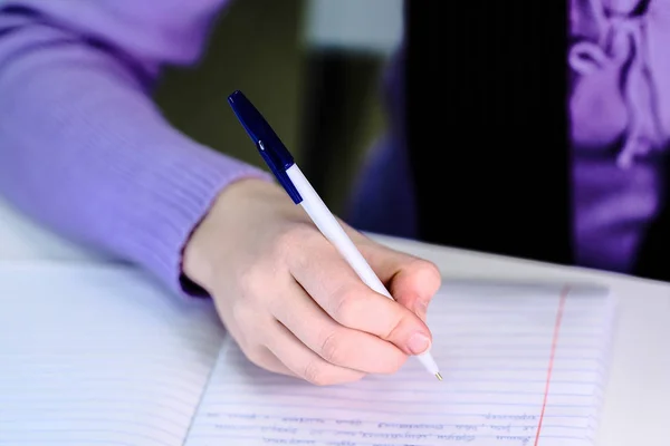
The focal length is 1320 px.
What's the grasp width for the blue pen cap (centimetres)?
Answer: 1.0 cm.
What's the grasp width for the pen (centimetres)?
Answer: 0.9 cm.
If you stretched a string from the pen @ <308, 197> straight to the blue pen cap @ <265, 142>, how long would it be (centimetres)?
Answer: 3.0 cm.
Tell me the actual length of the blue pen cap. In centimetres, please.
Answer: 5.4 cm.
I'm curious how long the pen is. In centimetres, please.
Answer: 14.9 cm.
